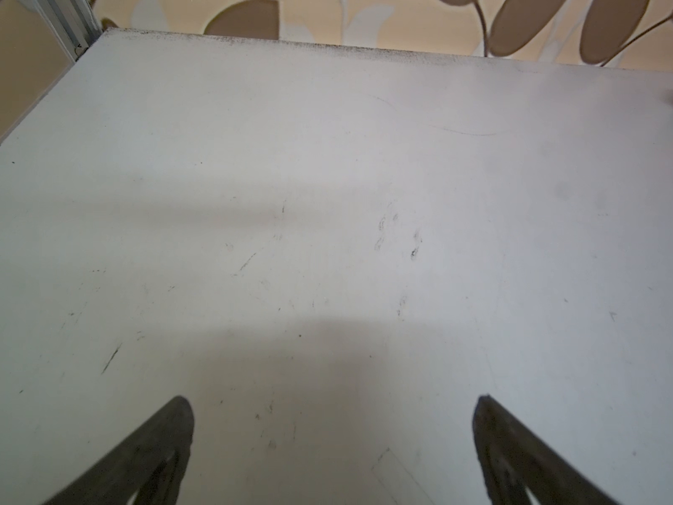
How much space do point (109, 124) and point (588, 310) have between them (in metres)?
0.379

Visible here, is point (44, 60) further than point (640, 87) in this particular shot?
No

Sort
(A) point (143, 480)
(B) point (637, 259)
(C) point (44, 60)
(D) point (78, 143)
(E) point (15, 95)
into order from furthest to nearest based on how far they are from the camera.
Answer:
(C) point (44, 60)
(E) point (15, 95)
(D) point (78, 143)
(B) point (637, 259)
(A) point (143, 480)

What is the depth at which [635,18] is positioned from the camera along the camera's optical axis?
340 mm

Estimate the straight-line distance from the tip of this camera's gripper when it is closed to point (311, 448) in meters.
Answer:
0.051

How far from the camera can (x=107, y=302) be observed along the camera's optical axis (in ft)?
0.518

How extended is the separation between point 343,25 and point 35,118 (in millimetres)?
321

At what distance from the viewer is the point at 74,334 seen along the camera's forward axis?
0.148m

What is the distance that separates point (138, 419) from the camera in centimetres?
13.1

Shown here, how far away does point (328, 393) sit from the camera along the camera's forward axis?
142 mm

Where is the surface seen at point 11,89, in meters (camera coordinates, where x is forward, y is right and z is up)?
(0.279, -0.325, 0.153)

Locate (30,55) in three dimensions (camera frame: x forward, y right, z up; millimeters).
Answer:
(293, -323, 194)

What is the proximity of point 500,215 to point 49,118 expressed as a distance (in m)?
0.376

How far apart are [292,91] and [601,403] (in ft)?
1.041

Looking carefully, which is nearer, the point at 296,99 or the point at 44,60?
the point at 296,99

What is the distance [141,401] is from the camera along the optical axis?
0.135 m

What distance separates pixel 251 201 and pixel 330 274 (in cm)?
8.0

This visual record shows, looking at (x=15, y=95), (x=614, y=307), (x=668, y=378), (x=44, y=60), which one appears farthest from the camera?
(x=44, y=60)

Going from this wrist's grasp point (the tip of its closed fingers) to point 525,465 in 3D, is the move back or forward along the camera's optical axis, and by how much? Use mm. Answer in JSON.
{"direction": "back", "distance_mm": 25}

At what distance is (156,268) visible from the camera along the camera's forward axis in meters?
0.171

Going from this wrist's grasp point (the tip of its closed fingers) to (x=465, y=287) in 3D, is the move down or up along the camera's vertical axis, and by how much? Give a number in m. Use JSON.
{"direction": "up", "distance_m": 0.030}

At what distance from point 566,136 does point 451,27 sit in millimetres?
189

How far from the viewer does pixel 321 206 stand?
0.205m

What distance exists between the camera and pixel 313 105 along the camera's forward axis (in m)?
0.269

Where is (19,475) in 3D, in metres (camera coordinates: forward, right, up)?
(0.118, -0.134, -0.088)

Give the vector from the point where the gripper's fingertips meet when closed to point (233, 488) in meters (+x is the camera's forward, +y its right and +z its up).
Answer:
(0.027, -0.043, -0.044)

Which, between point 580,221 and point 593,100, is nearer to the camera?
point 580,221
